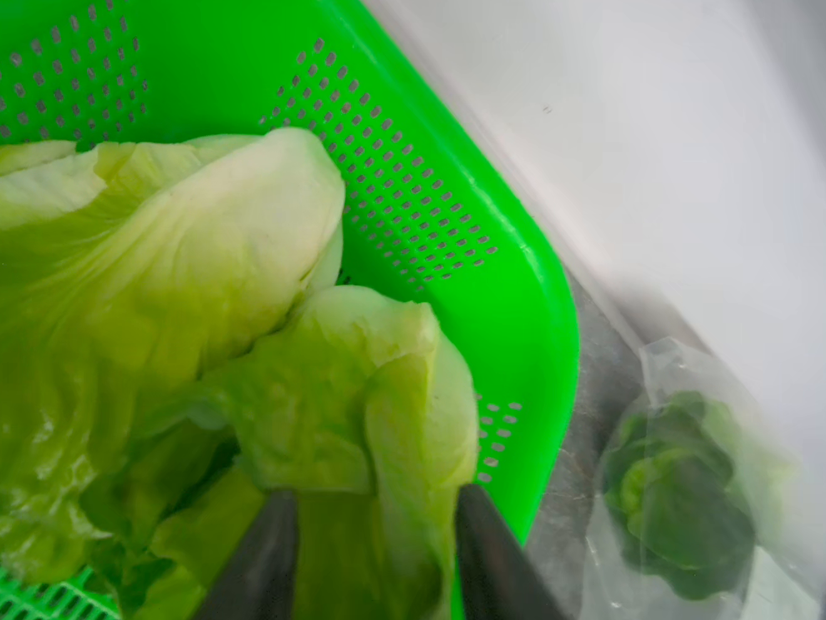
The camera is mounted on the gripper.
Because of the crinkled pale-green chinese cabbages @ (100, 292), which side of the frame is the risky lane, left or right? left
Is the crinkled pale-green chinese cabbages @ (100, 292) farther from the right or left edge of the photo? right
